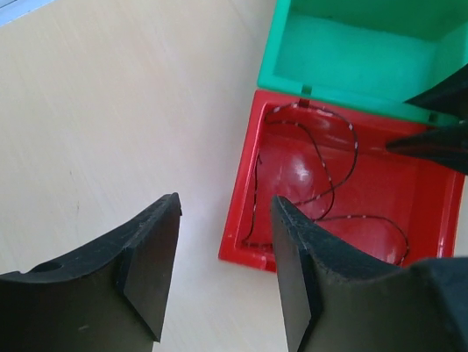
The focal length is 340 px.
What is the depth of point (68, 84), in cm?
32.2
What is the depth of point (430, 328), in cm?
3.4
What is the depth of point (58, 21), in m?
0.332
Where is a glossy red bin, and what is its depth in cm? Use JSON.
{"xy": [414, 193], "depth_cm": 29.5}
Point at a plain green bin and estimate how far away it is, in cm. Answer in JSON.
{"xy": [370, 29], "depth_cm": 31.9}
